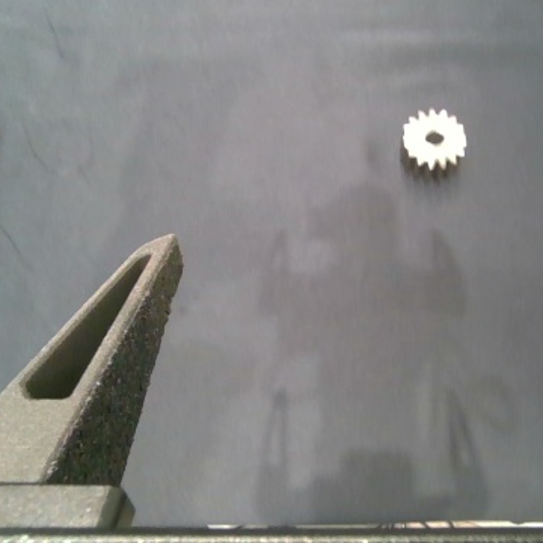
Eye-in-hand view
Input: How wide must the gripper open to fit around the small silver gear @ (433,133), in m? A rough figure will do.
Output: 0.04 meters
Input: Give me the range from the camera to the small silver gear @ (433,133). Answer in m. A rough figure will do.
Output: 0.33 meters
